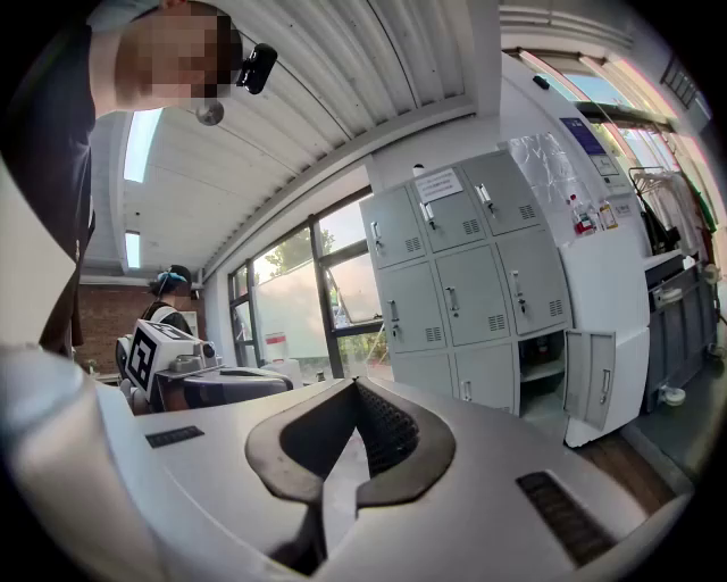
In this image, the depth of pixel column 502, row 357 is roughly 24.7 in.
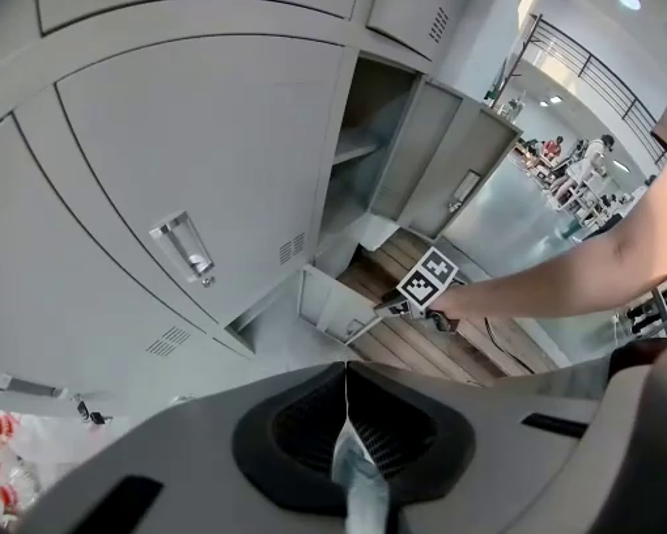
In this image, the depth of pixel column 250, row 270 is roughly 13.5 in.
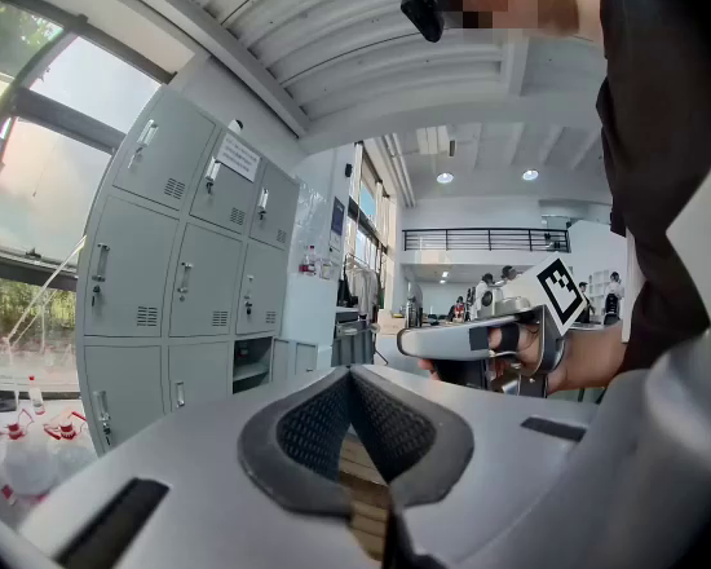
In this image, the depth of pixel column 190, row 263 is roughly 22.9 in.
